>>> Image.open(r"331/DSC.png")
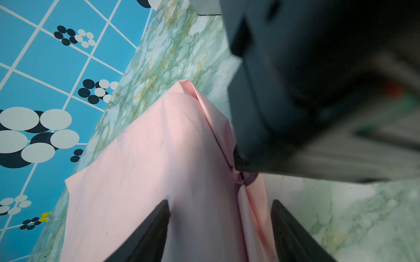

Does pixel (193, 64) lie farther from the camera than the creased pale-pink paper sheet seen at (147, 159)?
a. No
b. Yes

b. Yes

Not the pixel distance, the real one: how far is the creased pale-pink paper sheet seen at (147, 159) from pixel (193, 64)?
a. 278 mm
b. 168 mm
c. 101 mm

b. 168 mm

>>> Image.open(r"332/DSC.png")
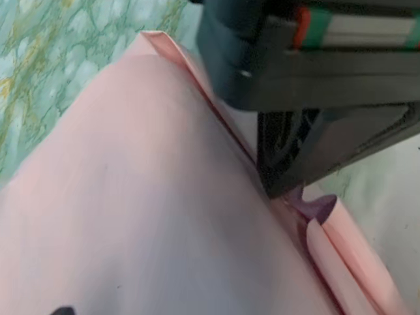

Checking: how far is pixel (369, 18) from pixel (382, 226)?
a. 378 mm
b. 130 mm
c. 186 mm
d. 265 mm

b. 130 mm

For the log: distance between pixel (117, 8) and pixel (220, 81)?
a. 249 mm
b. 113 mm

a. 249 mm

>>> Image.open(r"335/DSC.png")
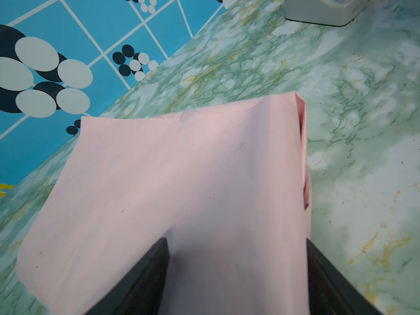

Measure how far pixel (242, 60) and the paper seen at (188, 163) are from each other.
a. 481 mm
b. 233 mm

b. 233 mm

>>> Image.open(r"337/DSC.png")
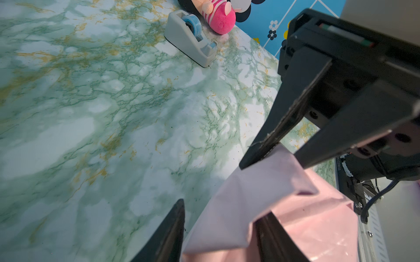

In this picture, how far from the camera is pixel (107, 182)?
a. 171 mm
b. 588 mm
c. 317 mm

a. 171 mm

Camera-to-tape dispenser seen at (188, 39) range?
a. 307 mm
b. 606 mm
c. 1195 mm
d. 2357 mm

a. 307 mm

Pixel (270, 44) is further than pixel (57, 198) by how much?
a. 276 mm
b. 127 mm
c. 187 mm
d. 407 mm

d. 407 mm

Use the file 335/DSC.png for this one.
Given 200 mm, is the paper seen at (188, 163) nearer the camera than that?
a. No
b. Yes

b. Yes

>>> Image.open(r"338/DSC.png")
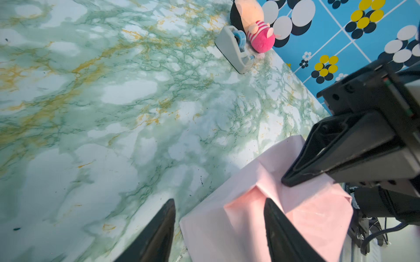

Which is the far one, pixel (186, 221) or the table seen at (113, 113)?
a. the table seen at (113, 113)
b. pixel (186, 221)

a. the table seen at (113, 113)

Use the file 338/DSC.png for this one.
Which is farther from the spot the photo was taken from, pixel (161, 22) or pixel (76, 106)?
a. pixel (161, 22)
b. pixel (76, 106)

a. pixel (161, 22)

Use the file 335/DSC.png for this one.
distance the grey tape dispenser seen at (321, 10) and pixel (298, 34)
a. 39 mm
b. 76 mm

a. 39 mm

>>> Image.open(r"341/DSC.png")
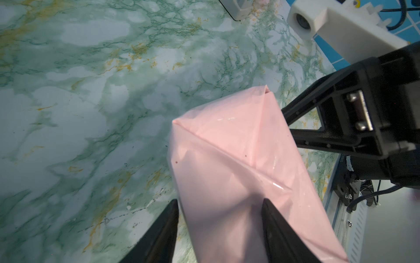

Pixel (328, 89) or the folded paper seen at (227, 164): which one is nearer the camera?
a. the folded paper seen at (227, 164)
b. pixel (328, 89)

a. the folded paper seen at (227, 164)

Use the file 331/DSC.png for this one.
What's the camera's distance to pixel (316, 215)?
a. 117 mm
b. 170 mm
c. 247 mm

a. 117 mm

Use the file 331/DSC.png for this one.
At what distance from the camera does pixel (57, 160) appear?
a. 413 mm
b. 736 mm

a. 413 mm

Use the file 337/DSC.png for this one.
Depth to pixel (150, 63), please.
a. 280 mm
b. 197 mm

a. 280 mm

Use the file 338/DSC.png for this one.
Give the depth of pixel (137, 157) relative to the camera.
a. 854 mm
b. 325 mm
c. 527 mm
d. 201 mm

d. 201 mm

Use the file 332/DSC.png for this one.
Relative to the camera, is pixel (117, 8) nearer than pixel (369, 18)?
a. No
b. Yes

a. No

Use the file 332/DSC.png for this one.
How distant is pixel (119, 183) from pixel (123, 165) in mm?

6 mm.

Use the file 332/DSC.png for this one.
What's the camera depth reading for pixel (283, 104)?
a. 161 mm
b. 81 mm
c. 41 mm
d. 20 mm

b. 81 mm

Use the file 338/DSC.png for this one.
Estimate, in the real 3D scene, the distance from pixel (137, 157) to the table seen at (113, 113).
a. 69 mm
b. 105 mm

a. 69 mm

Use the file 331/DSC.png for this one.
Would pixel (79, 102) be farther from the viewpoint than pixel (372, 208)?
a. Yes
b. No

a. Yes

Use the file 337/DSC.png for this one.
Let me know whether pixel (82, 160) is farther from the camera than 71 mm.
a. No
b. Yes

b. Yes

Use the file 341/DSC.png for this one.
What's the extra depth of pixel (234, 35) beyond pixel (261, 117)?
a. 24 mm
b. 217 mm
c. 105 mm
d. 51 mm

b. 217 mm

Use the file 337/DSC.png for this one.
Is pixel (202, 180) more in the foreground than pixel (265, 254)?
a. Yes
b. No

b. No

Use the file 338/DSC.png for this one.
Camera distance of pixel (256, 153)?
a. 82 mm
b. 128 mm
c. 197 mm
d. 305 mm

d. 305 mm

